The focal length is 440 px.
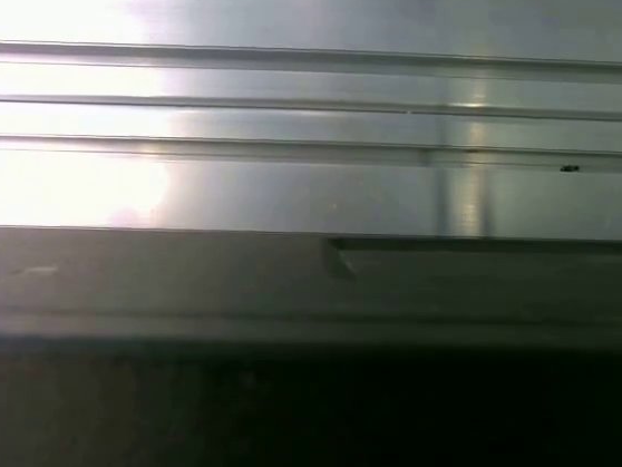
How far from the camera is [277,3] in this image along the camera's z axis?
19.1 cm

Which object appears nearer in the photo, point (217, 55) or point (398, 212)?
point (217, 55)

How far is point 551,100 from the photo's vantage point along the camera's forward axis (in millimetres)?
206

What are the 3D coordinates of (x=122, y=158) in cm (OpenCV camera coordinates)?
(-9.1, -3.6, 21.5)

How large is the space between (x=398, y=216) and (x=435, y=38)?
83 mm

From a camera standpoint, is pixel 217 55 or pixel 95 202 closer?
pixel 217 55

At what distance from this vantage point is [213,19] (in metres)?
0.19

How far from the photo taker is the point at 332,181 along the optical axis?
0.22 m

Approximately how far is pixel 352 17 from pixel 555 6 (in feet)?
0.30

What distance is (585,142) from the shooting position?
210 mm

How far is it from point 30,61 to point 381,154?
0.538 ft

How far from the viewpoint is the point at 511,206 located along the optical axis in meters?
0.22

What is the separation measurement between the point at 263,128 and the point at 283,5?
54mm

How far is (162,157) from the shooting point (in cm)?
21.5

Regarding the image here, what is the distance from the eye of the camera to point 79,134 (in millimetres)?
202

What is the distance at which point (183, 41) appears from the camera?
0.19m

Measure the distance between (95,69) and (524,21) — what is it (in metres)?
0.19

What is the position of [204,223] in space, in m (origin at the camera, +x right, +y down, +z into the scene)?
(-0.052, -0.005, 0.218)

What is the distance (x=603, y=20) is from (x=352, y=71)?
0.12 meters

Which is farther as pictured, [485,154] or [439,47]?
[485,154]

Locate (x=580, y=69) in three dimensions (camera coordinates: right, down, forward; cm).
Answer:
(12.9, -7.8, 20.4)
